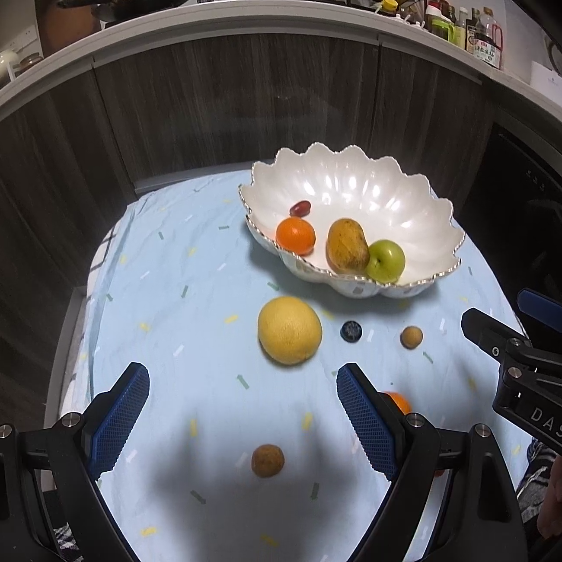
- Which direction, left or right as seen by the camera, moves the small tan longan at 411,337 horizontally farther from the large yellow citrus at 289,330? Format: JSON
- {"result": "right"}
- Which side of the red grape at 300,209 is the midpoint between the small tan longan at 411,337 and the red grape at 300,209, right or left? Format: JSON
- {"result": "right"}
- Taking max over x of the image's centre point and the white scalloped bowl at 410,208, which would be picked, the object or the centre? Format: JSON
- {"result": "the object"}
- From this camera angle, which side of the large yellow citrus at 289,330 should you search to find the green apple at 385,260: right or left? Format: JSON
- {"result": "right"}
